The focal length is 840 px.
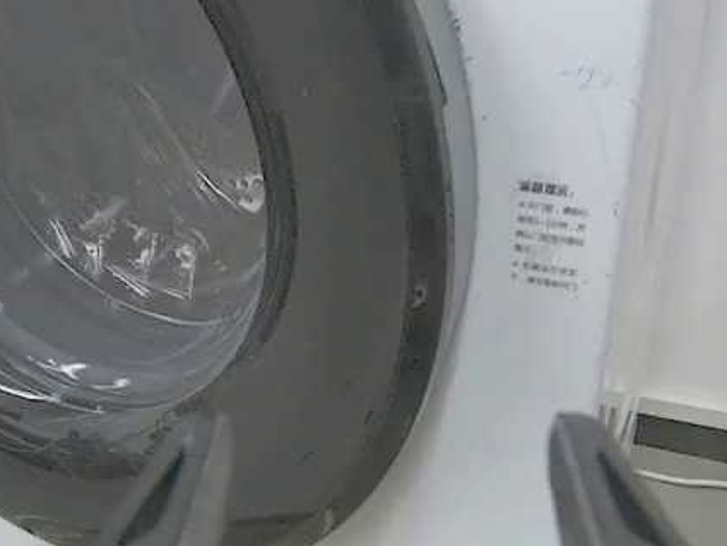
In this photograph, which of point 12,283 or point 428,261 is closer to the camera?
point 428,261

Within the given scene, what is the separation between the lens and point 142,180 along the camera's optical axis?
480mm

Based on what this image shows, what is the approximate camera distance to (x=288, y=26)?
321 mm

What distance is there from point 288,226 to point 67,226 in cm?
22.1

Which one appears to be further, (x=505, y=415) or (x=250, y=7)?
(x=505, y=415)

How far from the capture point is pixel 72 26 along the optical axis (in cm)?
45.2

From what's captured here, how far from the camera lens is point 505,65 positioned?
334 millimetres

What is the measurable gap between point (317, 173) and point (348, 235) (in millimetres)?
27

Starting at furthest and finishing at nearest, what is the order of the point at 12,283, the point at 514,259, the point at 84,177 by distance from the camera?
the point at 12,283, the point at 84,177, the point at 514,259

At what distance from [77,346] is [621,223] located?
0.362 m

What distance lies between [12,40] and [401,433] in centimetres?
30.4

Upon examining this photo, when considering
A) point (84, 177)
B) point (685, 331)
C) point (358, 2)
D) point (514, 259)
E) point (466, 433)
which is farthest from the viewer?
point (685, 331)

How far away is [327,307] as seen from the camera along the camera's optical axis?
0.359 meters

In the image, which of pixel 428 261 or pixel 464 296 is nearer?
pixel 428 261

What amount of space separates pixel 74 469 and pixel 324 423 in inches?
7.36

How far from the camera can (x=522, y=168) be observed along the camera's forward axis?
13.59 inches

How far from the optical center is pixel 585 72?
12.67 inches

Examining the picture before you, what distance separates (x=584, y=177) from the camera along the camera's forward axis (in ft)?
1.104

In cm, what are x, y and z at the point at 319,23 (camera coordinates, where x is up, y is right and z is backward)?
(8.8, -1.6, -31.4)

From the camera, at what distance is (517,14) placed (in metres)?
0.325

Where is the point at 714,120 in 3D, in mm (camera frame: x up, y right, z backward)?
(142, 330, -811)

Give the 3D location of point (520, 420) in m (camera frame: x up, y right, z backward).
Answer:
(-0.069, 0.075, -0.391)

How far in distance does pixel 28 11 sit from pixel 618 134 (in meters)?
0.313
